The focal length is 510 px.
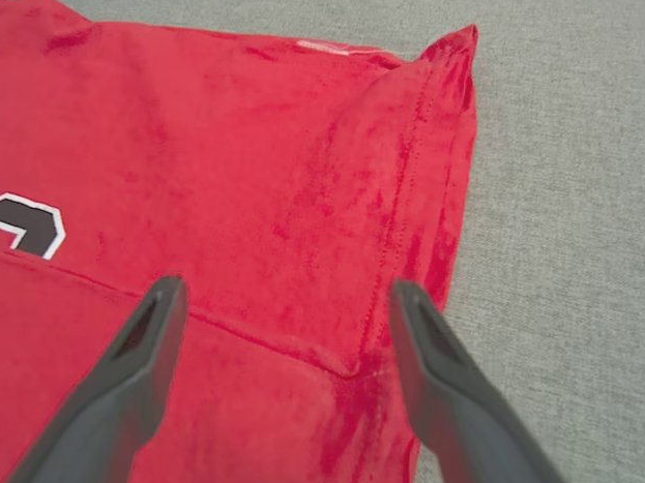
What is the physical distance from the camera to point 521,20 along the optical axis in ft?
0.935

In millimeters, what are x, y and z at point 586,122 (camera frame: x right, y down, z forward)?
(114, -52, 234)

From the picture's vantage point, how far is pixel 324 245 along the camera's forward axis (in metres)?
0.194

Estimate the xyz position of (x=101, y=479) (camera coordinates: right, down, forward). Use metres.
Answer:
(-0.029, 0.031, 0.064)

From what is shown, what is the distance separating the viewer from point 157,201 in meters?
0.206

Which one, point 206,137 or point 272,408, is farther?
point 206,137

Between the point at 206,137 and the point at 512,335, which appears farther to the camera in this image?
the point at 206,137

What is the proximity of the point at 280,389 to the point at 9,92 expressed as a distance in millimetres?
215

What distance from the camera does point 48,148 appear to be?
8.90 inches

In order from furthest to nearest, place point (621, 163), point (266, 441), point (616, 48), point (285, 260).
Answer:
point (616, 48), point (621, 163), point (285, 260), point (266, 441)

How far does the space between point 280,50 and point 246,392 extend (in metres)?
0.168

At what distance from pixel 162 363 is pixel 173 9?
0.273 meters

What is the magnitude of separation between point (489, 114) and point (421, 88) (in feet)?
0.114

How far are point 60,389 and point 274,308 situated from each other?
0.080 metres

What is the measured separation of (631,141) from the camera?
22.7 centimetres

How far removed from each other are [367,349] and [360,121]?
99 millimetres

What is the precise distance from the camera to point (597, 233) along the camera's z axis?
0.656ft

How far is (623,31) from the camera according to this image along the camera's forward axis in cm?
27.8

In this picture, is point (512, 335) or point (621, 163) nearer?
point (512, 335)

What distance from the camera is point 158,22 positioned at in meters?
0.289

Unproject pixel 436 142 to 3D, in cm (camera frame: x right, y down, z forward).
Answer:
(4.6, -4.1, 21.8)

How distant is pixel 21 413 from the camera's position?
6.45 inches

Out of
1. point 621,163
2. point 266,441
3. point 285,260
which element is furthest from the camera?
point 621,163
